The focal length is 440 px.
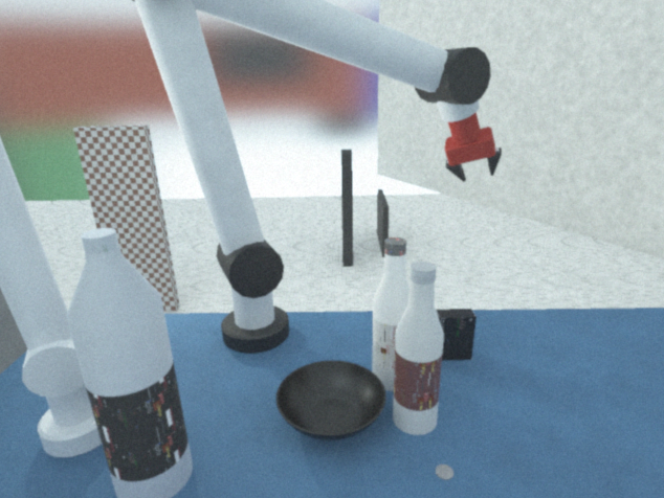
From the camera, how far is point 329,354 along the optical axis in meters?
0.752

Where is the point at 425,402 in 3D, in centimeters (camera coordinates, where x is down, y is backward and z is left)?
(19.7, -56.0, -12.0)

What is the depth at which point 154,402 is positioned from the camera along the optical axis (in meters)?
0.454

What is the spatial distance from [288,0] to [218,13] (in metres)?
0.099

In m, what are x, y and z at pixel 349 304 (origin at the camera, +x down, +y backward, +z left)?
(0.345, -2.681, -0.106)

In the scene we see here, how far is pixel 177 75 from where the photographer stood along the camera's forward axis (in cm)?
59.2

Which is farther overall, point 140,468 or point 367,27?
point 367,27

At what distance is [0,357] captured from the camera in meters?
0.826

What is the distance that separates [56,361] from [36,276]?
105 mm

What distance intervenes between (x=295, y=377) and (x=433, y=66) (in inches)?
21.59

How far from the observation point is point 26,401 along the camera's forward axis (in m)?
0.659

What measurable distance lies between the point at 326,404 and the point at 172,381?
0.240 metres

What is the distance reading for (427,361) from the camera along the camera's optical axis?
1.761 feet

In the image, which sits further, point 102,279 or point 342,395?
point 342,395

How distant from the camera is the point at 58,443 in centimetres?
54.5

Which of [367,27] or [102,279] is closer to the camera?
[102,279]

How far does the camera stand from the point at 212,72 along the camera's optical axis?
61.7 cm

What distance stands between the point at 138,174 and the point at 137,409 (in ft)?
7.079

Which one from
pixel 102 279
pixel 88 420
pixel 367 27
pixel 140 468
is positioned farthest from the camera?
pixel 367 27

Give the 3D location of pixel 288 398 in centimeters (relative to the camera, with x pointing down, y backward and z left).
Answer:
(21.1, -61.9, 6.1)

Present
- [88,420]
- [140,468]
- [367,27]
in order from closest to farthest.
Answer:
1. [140,468]
2. [88,420]
3. [367,27]

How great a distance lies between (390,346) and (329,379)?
0.108 meters

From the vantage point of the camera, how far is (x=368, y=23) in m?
0.673
